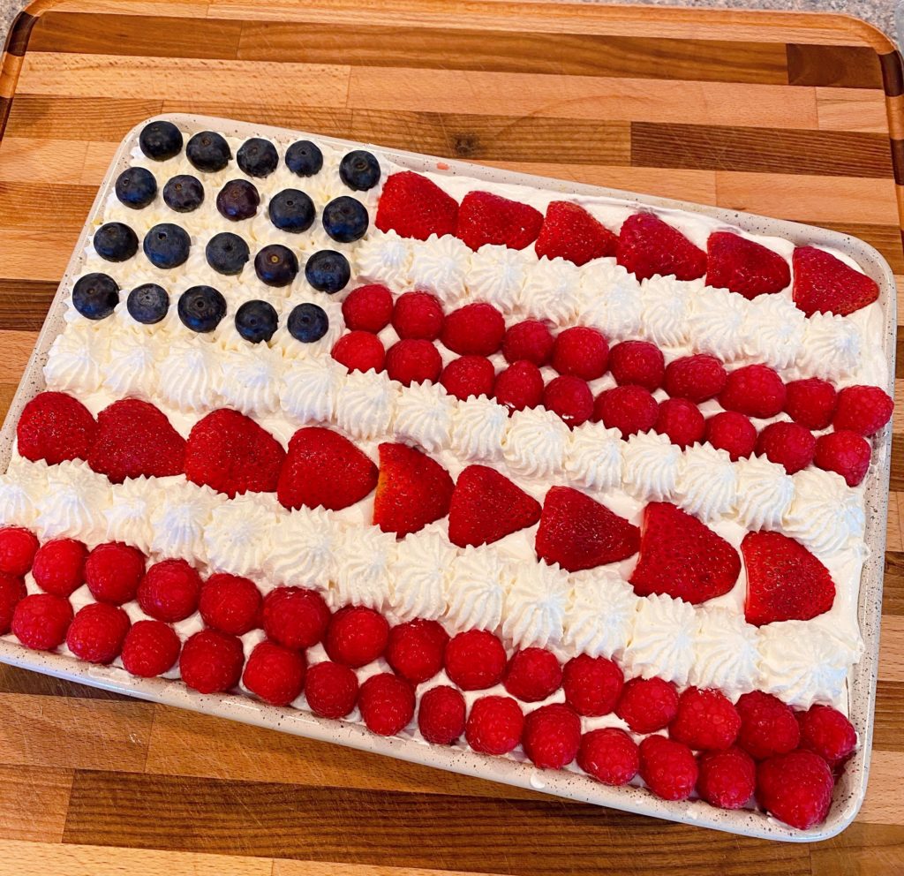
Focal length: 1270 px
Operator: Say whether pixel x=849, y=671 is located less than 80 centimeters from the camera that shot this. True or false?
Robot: True
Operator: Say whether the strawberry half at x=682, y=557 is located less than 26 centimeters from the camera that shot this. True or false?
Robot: False
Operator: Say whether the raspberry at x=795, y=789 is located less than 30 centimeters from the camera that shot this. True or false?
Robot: False
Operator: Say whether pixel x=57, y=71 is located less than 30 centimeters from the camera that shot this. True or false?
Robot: False
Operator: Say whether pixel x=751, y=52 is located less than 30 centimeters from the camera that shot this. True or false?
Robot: False
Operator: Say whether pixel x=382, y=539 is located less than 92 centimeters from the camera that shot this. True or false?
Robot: True
